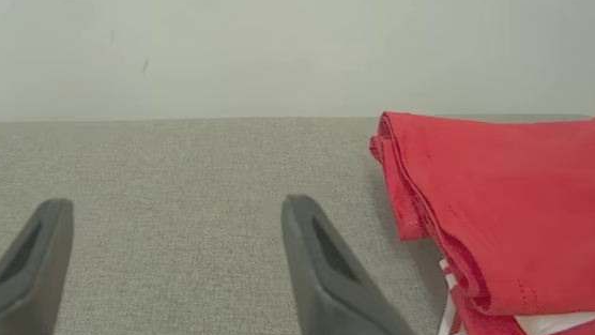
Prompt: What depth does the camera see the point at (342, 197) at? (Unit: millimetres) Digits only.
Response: 345

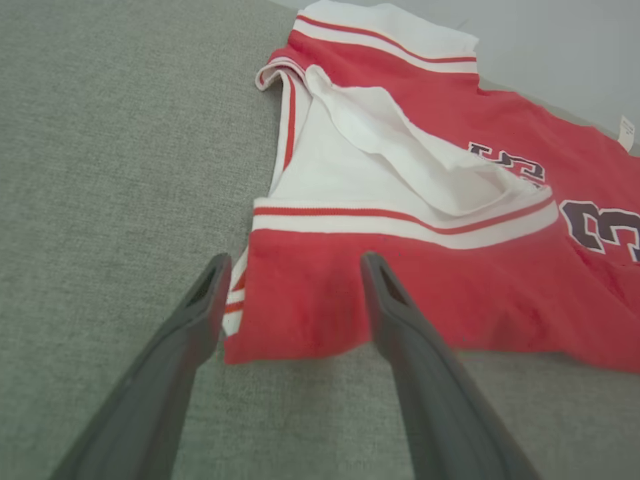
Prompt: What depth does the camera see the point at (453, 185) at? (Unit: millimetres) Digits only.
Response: 172

